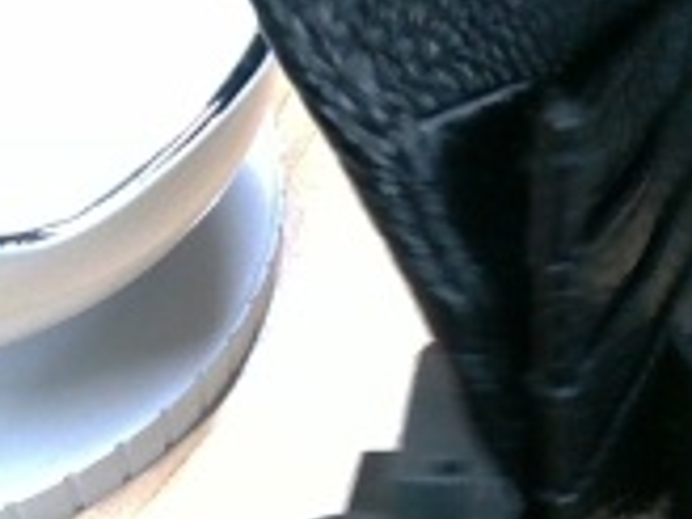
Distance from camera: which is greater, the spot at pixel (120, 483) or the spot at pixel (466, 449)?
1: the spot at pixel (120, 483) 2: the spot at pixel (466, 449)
1
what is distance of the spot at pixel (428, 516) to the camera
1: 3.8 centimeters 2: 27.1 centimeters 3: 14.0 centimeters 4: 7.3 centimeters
4
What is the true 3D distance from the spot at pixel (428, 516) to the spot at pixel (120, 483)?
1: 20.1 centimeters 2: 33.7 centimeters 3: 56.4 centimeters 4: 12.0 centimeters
4
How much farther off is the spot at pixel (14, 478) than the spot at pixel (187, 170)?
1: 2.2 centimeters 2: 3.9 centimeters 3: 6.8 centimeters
1
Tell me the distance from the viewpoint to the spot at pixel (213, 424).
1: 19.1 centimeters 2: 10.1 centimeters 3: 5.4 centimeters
1
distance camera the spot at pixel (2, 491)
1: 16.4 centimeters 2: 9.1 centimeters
1
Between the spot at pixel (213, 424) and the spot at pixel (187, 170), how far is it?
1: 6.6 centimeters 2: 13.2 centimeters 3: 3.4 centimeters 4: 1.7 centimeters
1
